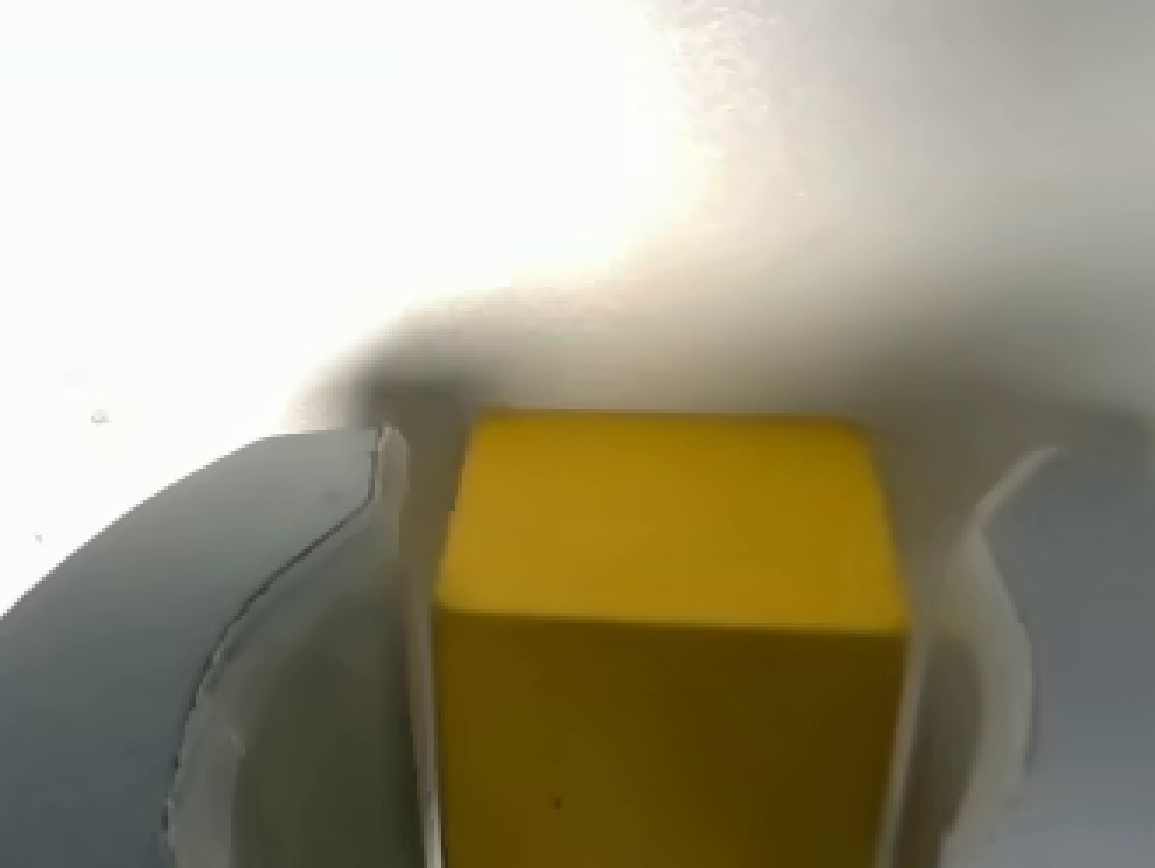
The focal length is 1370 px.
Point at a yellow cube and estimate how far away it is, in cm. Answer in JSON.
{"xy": [670, 684], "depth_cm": 11.4}
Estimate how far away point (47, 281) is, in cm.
15.1
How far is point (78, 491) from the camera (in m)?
0.165
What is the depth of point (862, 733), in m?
0.113
